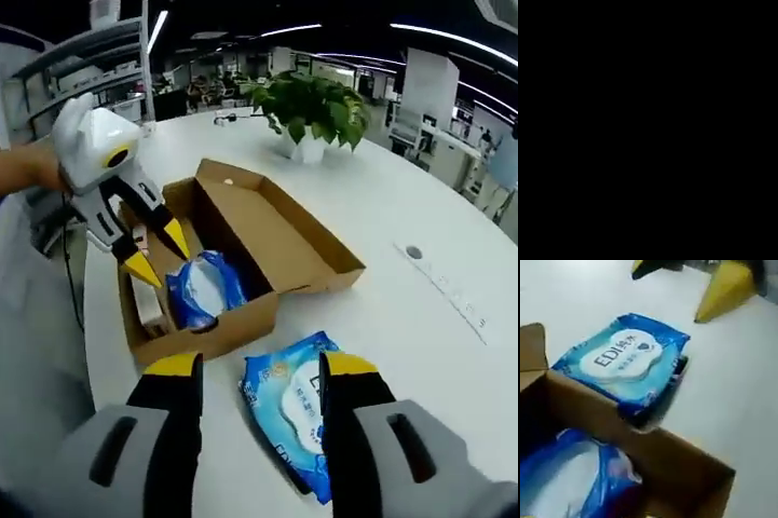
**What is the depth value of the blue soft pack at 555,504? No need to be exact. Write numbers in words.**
Fourteen centimetres

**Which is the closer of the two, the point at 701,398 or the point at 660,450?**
The point at 660,450

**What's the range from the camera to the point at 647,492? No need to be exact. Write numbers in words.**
Twenty centimetres

